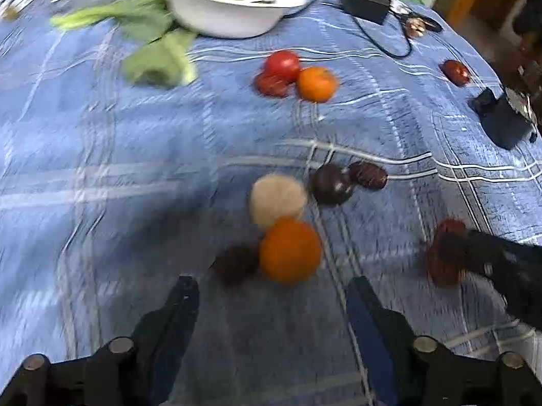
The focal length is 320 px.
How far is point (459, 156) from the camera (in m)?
0.264
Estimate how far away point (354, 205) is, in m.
0.207
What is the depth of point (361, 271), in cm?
18.3
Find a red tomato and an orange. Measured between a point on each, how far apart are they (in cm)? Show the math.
Red tomato: at (284, 64), depth ≈ 24.2 cm
Orange: at (289, 249), depth ≈ 15.5 cm
Difference across the image ≈ 13.6 cm
Depth difference = 24.2 - 15.5 = 8.7 cm
Distance = sqrt(difference across the image^2 + depth difference^2) = sqrt(13.6^2 + 8.7^2) = 16.1 cm
